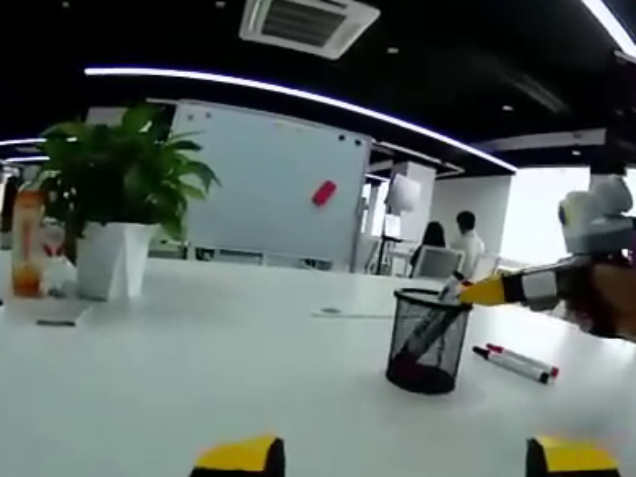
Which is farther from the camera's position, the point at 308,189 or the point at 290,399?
the point at 308,189

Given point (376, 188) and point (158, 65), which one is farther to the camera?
point (376, 188)

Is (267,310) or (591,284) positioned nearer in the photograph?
(591,284)

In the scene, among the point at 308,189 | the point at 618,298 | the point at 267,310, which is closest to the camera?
the point at 618,298

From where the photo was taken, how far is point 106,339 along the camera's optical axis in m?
0.360

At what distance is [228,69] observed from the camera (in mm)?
3570

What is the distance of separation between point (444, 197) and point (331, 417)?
234.93 inches

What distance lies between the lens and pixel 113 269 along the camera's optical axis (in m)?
0.515

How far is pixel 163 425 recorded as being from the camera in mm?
218

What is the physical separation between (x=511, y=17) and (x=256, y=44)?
7.609 ft

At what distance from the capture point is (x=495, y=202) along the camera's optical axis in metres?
4.922

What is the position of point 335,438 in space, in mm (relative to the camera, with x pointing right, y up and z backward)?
(8, -152, -232)

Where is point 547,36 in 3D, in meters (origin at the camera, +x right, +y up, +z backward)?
(1.698, 1.776, -1.999)

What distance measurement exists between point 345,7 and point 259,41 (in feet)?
3.061

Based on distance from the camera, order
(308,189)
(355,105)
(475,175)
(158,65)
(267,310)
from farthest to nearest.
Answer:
(475,175)
(355,105)
(158,65)
(308,189)
(267,310)

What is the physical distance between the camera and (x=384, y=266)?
4.041 m

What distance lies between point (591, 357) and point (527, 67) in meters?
3.167

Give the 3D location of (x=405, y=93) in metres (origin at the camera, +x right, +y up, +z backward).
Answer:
(0.978, 1.809, -3.872)

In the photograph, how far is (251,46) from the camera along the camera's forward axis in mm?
3074

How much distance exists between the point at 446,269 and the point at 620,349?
244.7cm

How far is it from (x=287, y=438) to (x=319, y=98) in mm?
4215

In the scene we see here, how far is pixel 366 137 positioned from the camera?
1.554 m

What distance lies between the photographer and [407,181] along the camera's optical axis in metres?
3.910
